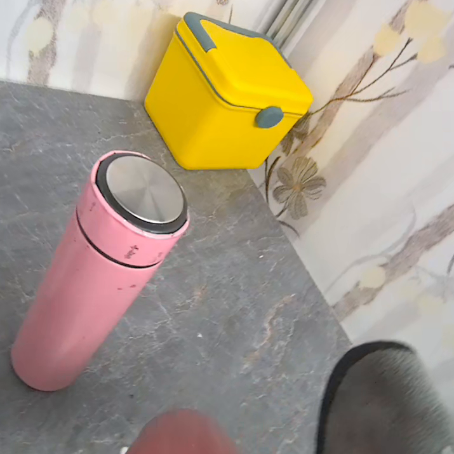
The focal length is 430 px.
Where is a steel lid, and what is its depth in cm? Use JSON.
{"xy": [137, 185], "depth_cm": 24.6}
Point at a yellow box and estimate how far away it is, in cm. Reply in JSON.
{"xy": [226, 100], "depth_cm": 58.5}
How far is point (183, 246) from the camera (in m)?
0.583
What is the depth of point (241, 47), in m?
0.648
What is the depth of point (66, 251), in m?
0.266
